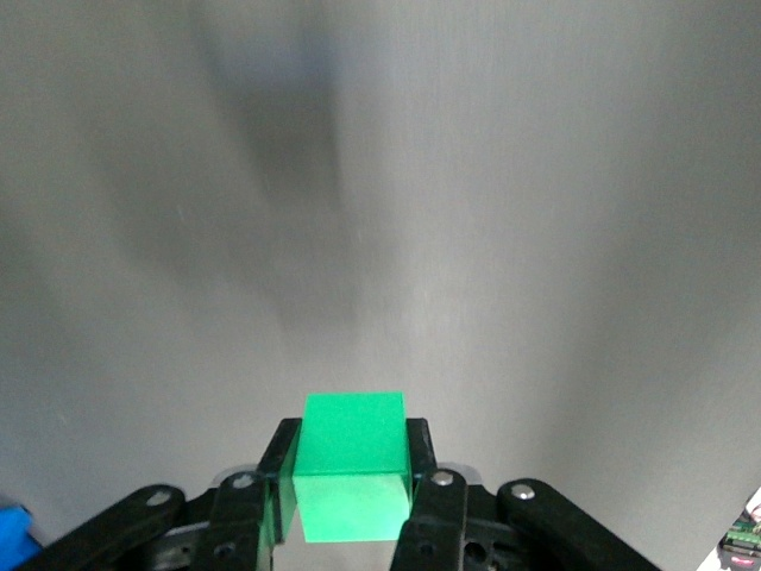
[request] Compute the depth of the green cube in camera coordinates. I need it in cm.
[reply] 13.5 cm
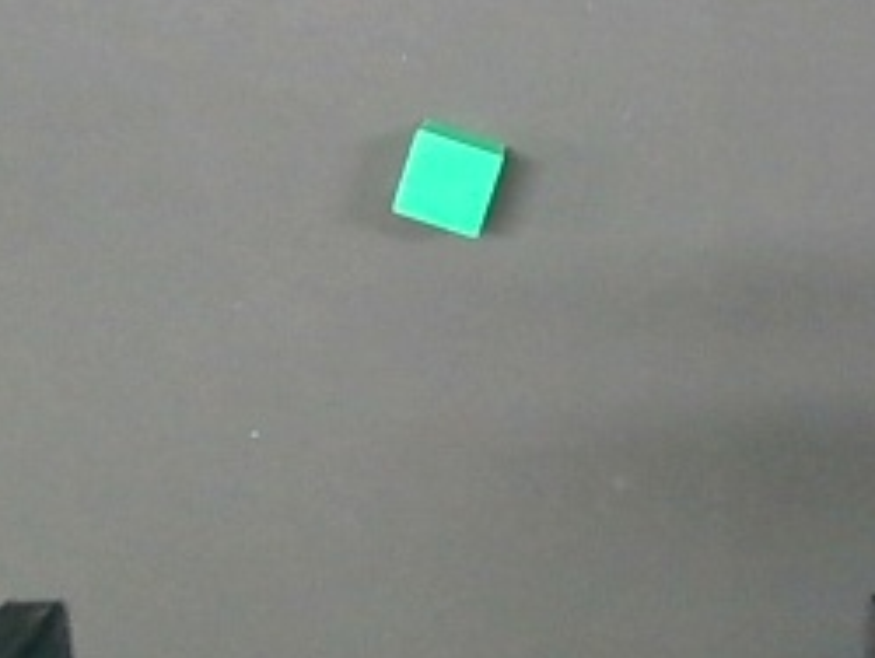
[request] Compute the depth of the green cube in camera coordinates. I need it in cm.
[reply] 55.8 cm
